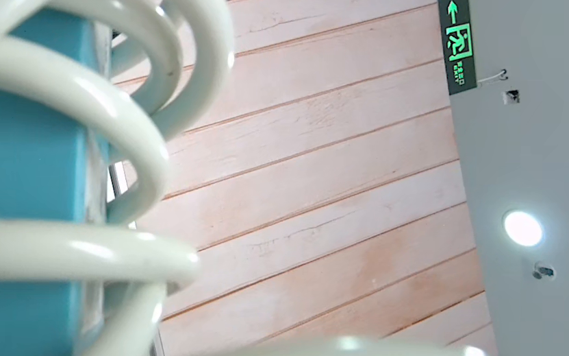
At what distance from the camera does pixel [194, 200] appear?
approximately 605 millimetres
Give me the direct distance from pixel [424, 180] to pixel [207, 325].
approximately 410 millimetres
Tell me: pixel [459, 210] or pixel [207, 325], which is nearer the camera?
pixel [207, 325]
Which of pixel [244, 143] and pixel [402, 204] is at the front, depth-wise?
pixel [244, 143]
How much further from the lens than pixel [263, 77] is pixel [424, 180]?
approximately 171 millimetres
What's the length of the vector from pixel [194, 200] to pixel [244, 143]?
approximately 103 millimetres
